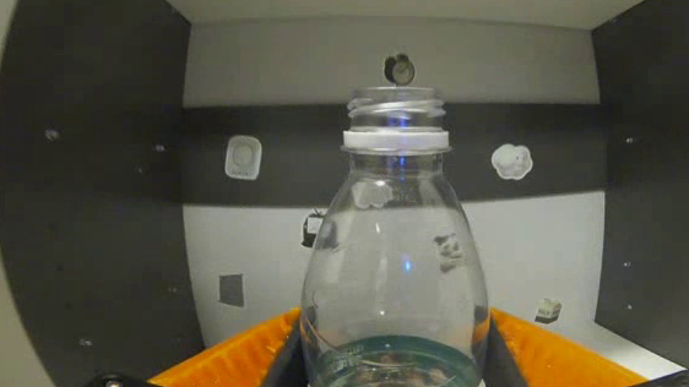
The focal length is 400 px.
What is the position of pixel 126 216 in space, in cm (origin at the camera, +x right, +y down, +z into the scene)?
(-18.4, 2.8, 29.5)

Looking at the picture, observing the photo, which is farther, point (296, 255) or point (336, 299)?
point (296, 255)

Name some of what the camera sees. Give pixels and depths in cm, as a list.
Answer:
- bottle [396, 305]: 10.7 cm

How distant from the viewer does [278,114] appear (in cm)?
39.2

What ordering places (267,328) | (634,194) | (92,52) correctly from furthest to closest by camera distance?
(634,194) → (92,52) → (267,328)

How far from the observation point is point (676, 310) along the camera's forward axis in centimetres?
26.8

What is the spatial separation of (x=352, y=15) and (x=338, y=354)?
39.0 centimetres

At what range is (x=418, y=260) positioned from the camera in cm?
10.8

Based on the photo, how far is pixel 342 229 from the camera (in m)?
0.12

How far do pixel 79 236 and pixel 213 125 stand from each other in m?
0.21

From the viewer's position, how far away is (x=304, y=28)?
1.274ft

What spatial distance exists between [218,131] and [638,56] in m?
0.46

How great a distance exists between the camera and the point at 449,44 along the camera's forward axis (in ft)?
1.28

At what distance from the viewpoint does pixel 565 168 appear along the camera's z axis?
15.59 inches

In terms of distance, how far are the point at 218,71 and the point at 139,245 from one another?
0.727ft

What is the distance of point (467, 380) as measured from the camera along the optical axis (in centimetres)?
11.3

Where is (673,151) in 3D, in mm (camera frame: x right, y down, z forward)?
(313, -33, 277)

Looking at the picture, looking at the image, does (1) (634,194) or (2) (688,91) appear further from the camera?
(1) (634,194)
